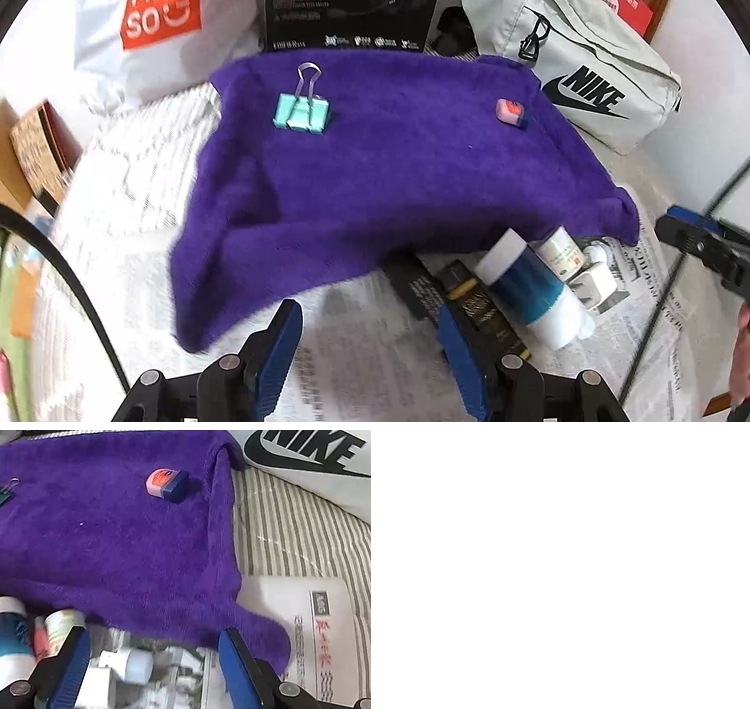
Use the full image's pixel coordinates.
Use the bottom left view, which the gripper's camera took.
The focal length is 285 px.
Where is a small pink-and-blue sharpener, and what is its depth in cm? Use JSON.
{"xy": [168, 484], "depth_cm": 25.8}
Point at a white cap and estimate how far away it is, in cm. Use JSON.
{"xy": [135, 665], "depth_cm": 16.9}
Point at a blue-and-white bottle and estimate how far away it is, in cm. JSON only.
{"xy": [8, 640], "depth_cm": 17.3}
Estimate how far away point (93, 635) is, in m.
0.205
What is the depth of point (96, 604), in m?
0.184
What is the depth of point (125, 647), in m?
0.197
